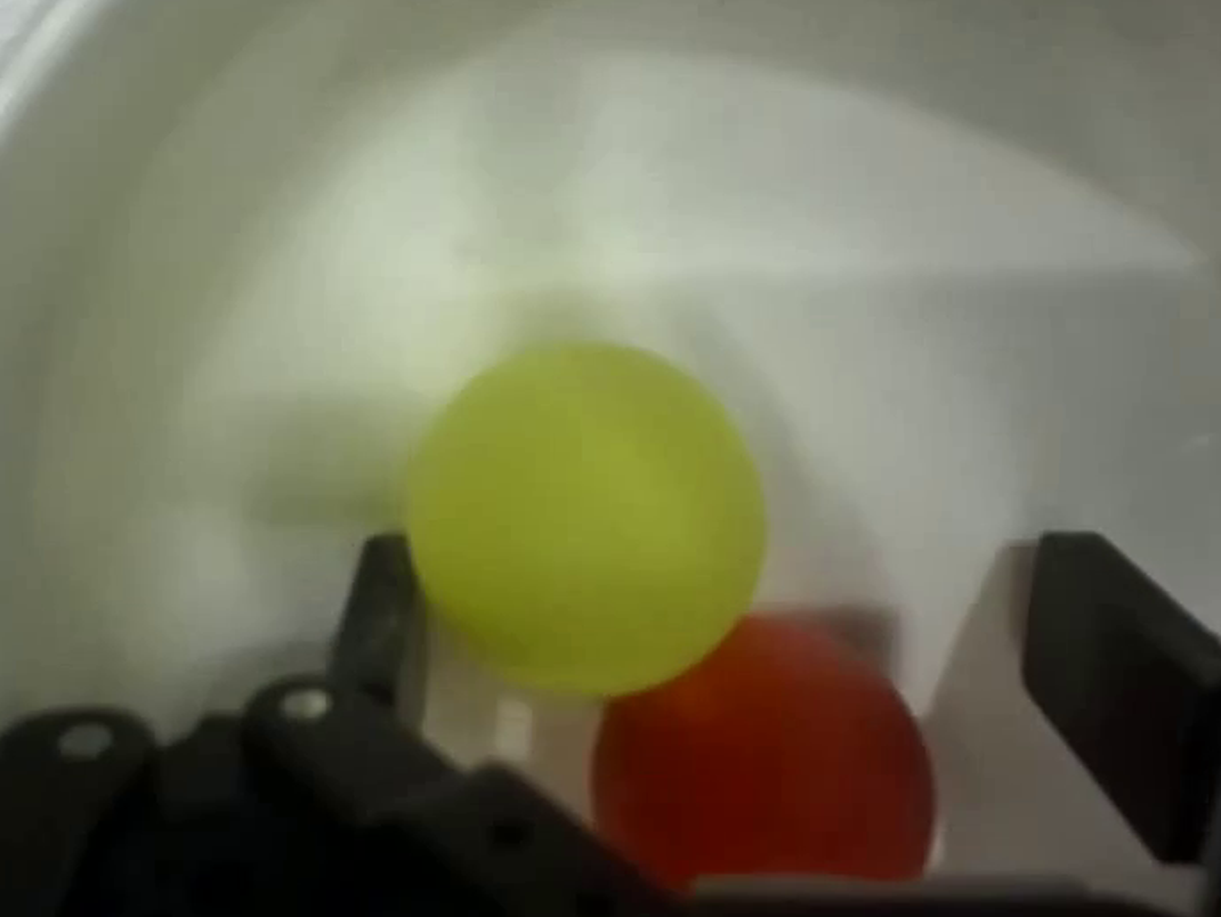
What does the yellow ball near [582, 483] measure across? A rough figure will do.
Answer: 4 cm
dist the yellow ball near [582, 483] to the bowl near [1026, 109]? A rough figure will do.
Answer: 7 cm
